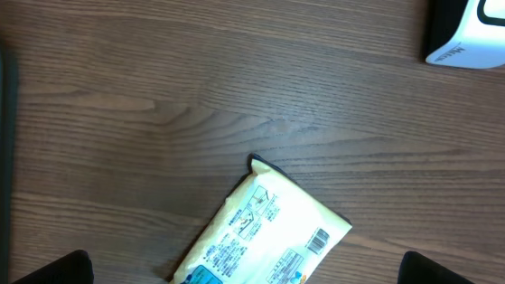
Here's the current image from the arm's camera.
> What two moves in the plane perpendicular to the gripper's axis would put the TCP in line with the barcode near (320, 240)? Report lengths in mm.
The gripper should go 85mm to the right and 137mm down.
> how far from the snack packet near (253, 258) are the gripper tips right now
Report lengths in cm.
I'd put it at 23.2cm.
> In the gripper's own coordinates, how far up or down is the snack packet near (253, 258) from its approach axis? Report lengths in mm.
Move 159mm down.
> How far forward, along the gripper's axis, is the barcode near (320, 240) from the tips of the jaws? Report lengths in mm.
It's 172mm.
